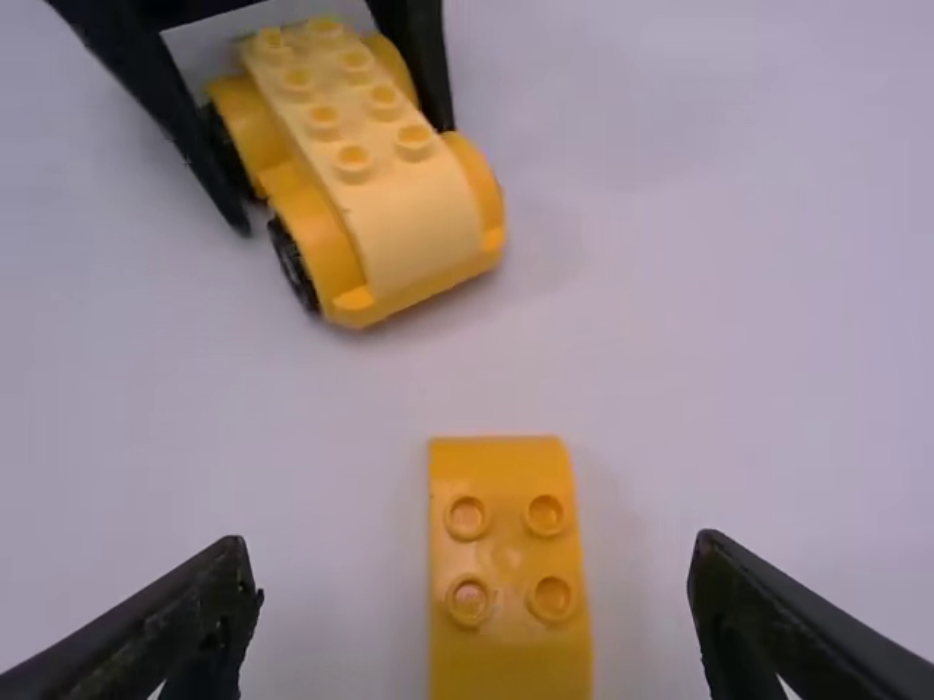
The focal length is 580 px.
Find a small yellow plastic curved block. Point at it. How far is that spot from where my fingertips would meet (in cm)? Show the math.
Where the fingertips would meet: at (473, 566), depth ≈ 9.5 cm
Small yellow plastic curved block: at (508, 570), depth ≈ 11.1 cm
Forward = object depth − fingertip depth = 11.1 − 9.5 = 1.6 cm
Right of the fingertips ≈ 0.7 cm
Down from the fingertips ≈ 0.7 cm
Straight-line distance = √(forward² + right² + down²) = √(1.6² + 0.7² + 0.7²) = 1.9 cm
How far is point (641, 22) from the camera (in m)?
0.240
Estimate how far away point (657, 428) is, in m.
0.156
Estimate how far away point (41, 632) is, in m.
0.123
